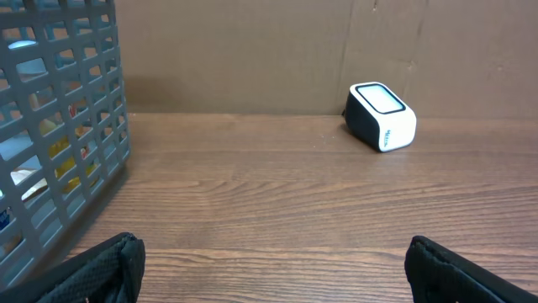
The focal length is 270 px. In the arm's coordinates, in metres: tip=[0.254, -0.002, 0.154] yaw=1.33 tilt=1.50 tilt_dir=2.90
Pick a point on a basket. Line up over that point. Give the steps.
Basket: pixel (64, 131)
Spot straight below the gripper: below the image
Offset right in the image ≈ -0.184 m
Offset up in the image ≈ 0.153 m
Image right, in the arm's axes = (cos(yaw), sin(yaw)) = (cos(1.33), sin(1.33)) = (0.238, 0.971)
Image up, in the arm's axes = (-sin(yaw), cos(yaw)) = (-0.971, 0.238)
Move = offset right × image right + offset up × image up = -0.184 × (0.238, 0.971) + 0.153 × (-0.971, 0.238) = (-0.192, -0.142) m
New position = tip + move = (0.254, -0.002) + (-0.192, -0.142) = (0.062, -0.144) m
Distance to move = √((-0.192)² + (-0.142)²) = 0.239 m
Lined up to begin with (within 0.02 m)? 0.239 ≥ 0.02, so no
